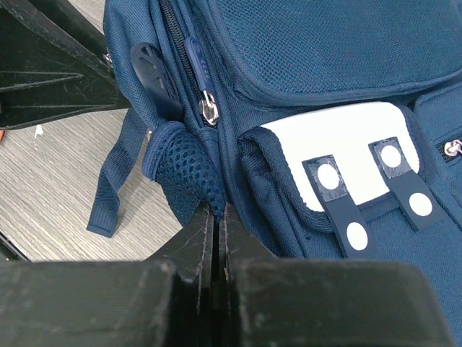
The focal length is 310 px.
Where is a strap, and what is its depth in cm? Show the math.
Pixel: (120, 160)
Endpoints: (102, 167), (127, 175)
Apparent span = √((127 − 102)² + (175 − 167)²) = 26 px
True span ≈ 2.2 cm
Distance = focal length × true span / apparent span = 310 × 2.2 / 26 = 26.2 cm
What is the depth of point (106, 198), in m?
0.28
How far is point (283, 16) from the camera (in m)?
0.17
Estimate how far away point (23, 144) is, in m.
0.32
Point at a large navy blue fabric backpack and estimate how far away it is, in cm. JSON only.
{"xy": [330, 110], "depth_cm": 17.7}
